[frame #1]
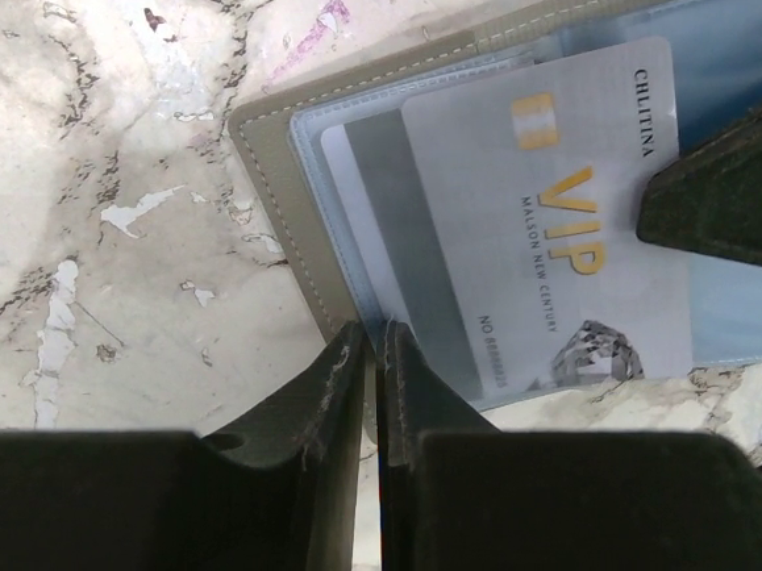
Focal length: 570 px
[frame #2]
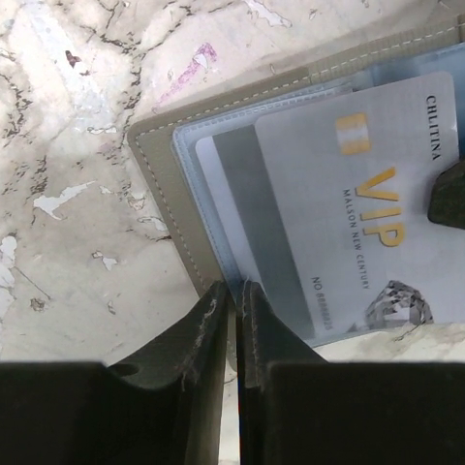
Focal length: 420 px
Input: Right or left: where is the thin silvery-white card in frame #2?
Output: right
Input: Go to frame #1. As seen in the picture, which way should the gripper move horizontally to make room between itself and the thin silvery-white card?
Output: left
